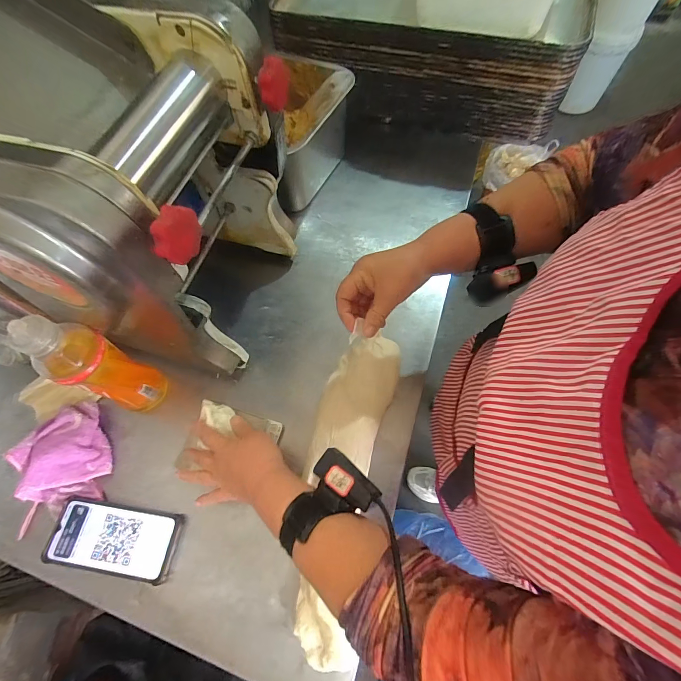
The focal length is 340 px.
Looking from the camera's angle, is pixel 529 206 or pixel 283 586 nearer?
pixel 529 206

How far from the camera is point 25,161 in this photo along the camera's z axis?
241 millimetres

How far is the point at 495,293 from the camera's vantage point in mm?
384

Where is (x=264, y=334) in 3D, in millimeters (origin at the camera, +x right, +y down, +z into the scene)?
(-129, -10, 583)

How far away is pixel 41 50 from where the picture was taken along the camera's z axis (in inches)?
13.08

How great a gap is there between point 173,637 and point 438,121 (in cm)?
99.8

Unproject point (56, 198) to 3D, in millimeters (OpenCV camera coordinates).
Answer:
(-191, -96, 232)

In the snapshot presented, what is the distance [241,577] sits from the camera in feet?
1.439

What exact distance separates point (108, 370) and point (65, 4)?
37.7cm

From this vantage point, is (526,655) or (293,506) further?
(293,506)

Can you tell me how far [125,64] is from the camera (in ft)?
1.207

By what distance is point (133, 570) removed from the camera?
1.429 ft

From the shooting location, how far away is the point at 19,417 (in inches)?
21.28

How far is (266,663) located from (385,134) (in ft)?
3.190

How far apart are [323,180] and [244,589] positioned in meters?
0.708

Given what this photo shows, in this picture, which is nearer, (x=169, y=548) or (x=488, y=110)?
(x=169, y=548)

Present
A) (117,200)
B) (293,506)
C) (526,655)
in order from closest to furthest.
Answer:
(526,655)
(117,200)
(293,506)

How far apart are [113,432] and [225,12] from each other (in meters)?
0.545

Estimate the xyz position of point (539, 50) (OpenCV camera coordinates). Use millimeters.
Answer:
(348, -507, 603)

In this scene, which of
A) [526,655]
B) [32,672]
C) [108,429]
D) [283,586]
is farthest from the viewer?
[32,672]

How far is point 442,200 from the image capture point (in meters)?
0.696

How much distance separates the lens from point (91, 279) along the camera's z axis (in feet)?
0.933

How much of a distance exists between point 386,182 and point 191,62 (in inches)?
17.46
